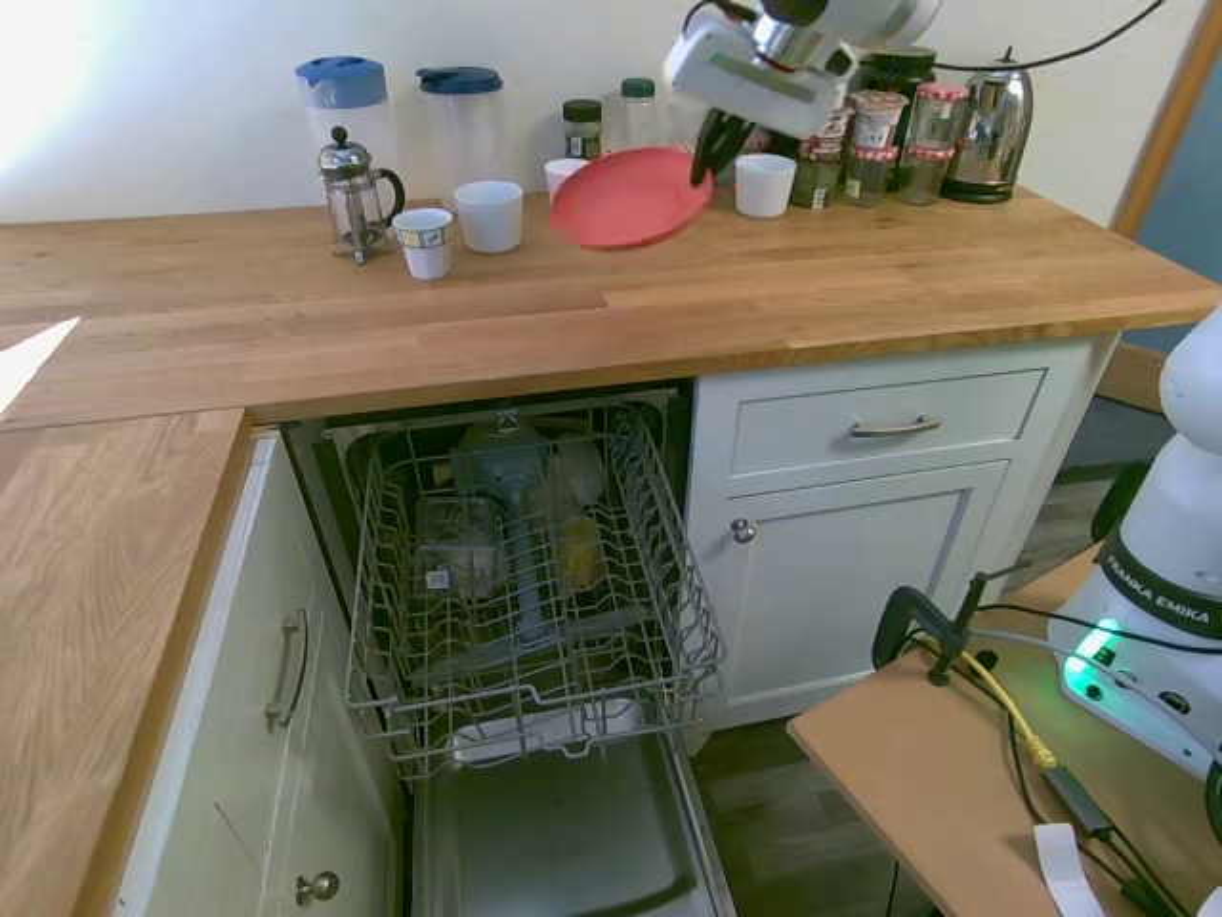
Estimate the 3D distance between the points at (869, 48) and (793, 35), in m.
0.090
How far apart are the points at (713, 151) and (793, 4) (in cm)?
25.1
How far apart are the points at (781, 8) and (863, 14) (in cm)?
7.3
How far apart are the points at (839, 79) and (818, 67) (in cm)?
3.4
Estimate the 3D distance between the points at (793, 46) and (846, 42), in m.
0.085
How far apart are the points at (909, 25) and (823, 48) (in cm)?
11.6
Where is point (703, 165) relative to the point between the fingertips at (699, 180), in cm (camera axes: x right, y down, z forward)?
0.1, -0.7, -2.9
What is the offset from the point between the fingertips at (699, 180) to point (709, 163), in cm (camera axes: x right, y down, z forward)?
0.8, -0.9, -3.0
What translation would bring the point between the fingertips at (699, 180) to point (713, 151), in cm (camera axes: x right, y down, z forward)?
1.1, -1.8, -4.2
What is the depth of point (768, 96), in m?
0.819
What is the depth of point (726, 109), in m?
0.825
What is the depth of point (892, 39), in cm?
67.5
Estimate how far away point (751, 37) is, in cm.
76.6
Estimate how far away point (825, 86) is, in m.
0.815
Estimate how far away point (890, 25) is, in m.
0.659
